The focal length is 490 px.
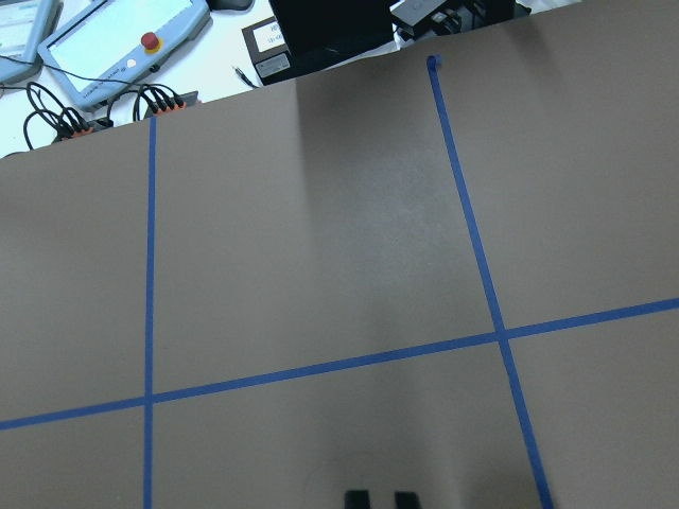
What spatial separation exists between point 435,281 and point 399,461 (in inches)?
7.44

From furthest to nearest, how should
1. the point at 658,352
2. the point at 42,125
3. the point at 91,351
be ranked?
the point at 42,125 > the point at 91,351 > the point at 658,352

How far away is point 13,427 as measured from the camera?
587mm

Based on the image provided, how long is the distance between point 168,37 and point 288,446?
28.59 inches

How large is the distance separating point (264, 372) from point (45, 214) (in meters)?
0.41

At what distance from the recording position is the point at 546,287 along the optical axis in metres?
0.51

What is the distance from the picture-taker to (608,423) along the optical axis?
0.46 meters

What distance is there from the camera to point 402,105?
24.72 inches

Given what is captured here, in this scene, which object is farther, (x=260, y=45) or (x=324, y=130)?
(x=260, y=45)

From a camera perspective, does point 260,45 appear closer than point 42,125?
Yes

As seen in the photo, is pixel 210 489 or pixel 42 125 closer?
pixel 210 489

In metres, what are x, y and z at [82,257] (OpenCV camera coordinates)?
(-0.344, 0.006, 0.653)

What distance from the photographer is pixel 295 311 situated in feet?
1.84

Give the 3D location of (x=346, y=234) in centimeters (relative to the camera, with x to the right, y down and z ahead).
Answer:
(0.7, -2.1, 58.1)

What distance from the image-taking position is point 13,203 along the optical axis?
714 mm

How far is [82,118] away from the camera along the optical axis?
83.1 centimetres

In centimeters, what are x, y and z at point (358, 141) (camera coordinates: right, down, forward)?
(2.2, -14.2, 62.4)

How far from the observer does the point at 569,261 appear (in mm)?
516

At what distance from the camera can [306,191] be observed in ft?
2.02

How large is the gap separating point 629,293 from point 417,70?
0.37 meters

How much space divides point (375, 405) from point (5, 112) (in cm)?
90.5

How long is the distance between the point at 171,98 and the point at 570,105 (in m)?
0.61

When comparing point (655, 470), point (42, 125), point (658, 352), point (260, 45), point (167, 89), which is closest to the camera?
point (655, 470)
